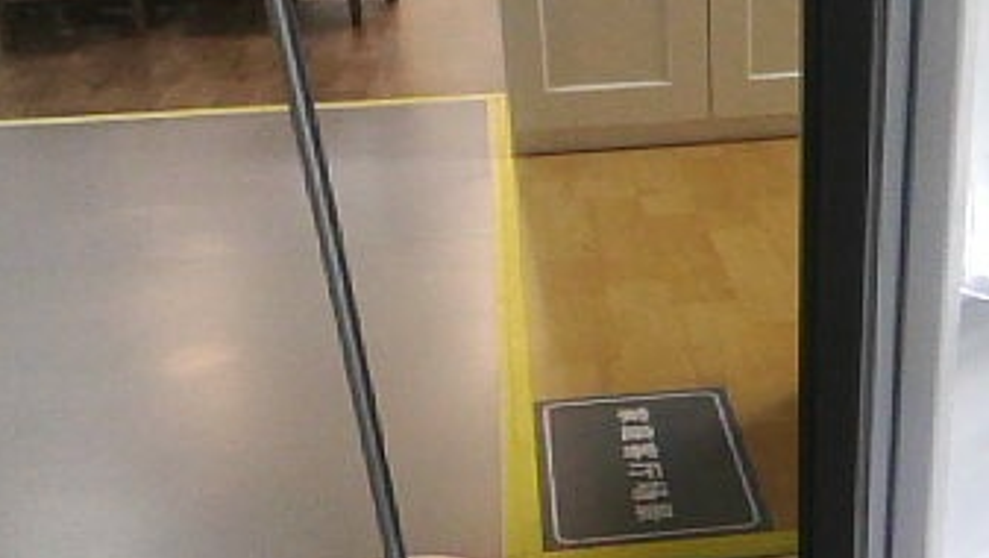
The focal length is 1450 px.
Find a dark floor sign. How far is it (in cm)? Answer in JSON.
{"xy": [647, 465], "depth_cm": 207.8}
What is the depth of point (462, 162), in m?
3.431
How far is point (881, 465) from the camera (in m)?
0.877
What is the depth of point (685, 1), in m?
3.510
